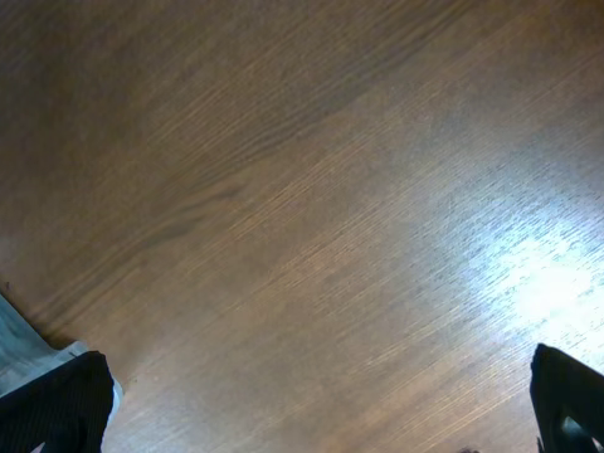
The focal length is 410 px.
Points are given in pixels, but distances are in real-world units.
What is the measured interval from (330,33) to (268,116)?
0.074 metres

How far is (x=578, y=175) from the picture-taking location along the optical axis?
0.313 meters

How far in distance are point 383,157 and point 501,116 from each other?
93mm

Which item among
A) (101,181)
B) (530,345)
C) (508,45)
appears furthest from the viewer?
(530,345)

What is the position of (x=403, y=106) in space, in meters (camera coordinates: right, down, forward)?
(0.076, -0.090, 0.304)

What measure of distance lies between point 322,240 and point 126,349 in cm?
19.8

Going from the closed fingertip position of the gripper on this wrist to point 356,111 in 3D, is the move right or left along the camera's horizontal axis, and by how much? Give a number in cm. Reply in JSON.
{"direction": "right", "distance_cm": 4.1}

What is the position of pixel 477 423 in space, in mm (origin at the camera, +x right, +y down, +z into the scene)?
(159, 179, 367)

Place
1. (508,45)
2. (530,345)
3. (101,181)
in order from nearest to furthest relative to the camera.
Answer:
(508,45), (101,181), (530,345)

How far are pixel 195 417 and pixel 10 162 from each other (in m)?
0.266

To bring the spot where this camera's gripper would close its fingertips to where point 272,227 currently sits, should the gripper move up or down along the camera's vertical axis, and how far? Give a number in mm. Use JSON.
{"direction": "up", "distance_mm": 34}

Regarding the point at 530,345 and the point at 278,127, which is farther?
the point at 530,345

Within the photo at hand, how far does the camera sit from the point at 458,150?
1.020ft

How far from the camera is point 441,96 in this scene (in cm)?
30.2

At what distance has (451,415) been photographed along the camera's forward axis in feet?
1.201

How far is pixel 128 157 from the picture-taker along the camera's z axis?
1.044ft

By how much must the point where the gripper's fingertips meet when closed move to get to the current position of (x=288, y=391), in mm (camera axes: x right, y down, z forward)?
(-12, 113, 269)

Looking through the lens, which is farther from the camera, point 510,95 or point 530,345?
point 530,345

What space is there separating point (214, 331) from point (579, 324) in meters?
0.311

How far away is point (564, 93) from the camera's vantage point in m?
0.299

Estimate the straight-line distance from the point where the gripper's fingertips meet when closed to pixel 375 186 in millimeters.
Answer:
240

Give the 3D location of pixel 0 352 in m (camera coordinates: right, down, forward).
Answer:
(-0.251, 0.105, 0.338)

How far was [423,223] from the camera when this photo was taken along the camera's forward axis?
12.79 inches

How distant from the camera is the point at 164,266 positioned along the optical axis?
1.111 feet

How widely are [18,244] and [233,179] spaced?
19.0 centimetres

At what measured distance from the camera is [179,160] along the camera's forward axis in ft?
1.043

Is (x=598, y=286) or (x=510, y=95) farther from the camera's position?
(x=598, y=286)
